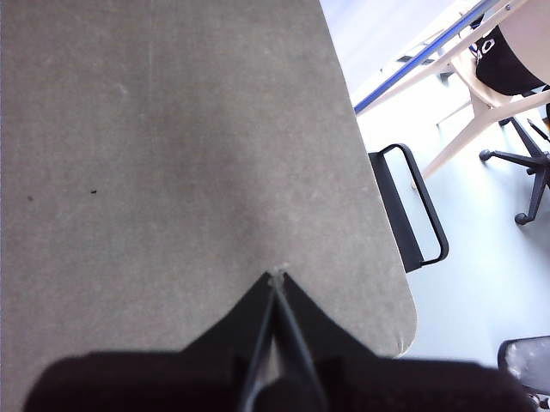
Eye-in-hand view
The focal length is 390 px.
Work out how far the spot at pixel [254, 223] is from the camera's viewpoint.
Roughly 45.4 centimeters.

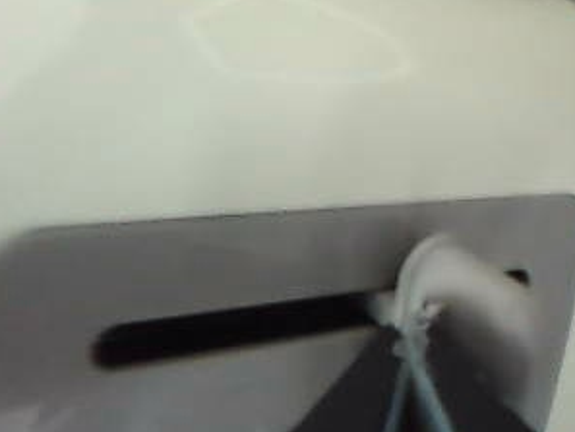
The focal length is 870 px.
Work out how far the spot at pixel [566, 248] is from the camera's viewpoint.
Roughly 16.0 centimeters.

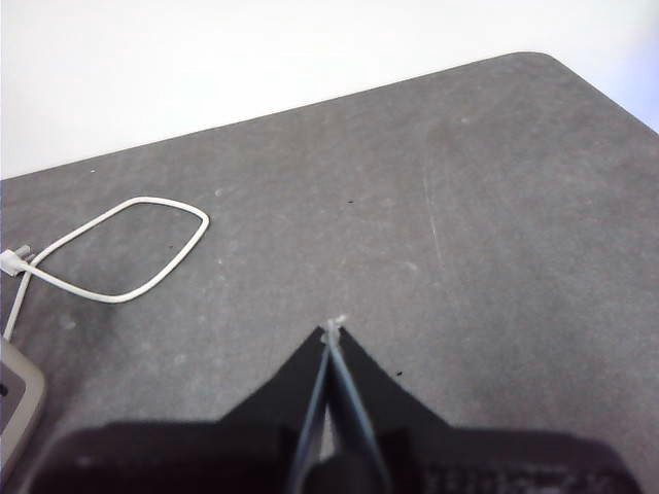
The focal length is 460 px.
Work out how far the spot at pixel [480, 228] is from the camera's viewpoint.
Roughly 49.0 centimeters.

